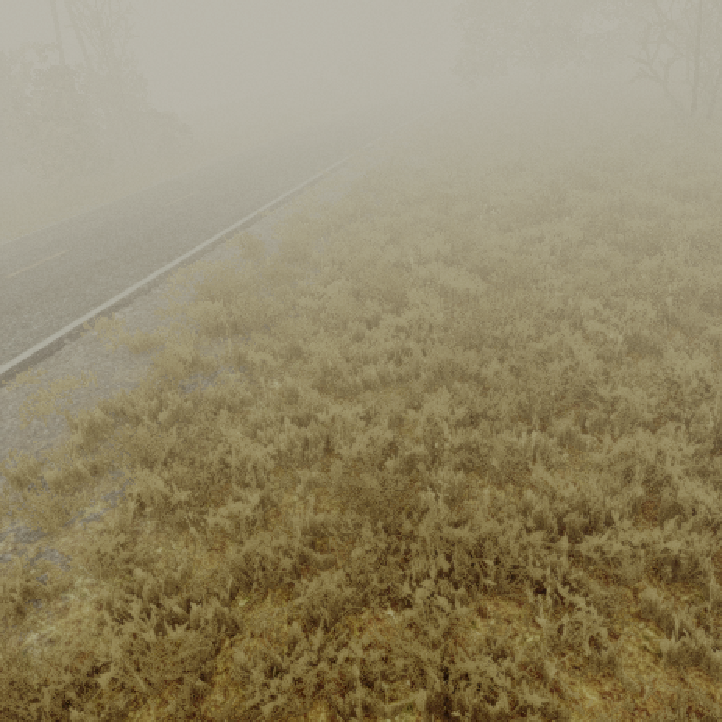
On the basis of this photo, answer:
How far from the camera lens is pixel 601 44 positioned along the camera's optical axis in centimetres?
2746

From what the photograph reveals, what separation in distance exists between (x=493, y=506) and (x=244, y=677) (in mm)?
2499

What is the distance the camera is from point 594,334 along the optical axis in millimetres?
6557

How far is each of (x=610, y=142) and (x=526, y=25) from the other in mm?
15774

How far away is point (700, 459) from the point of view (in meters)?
4.74

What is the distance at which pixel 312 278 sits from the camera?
9.52m

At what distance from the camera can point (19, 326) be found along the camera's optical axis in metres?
8.30

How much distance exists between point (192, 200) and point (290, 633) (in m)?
14.6

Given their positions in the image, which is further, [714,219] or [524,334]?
[714,219]

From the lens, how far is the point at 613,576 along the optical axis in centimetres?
404

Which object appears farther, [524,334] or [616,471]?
[524,334]

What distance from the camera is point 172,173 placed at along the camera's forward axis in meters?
22.4

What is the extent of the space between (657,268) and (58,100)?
23848mm

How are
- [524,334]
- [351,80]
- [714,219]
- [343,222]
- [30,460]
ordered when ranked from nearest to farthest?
[30,460] → [524,334] → [714,219] → [343,222] → [351,80]

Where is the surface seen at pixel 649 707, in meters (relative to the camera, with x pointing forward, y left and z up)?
(3.38, -1.76, -2.12)

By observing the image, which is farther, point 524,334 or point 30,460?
point 524,334

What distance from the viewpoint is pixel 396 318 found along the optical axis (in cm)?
680

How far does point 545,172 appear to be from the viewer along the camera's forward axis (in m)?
13.8

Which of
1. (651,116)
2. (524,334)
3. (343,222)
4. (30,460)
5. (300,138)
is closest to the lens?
(30,460)

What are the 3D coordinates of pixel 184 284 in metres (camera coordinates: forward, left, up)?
(9.66, 3.54, 1.55)

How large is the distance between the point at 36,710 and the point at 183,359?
413 centimetres

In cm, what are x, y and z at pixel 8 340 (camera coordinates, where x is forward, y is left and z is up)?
(788, 591, 35)
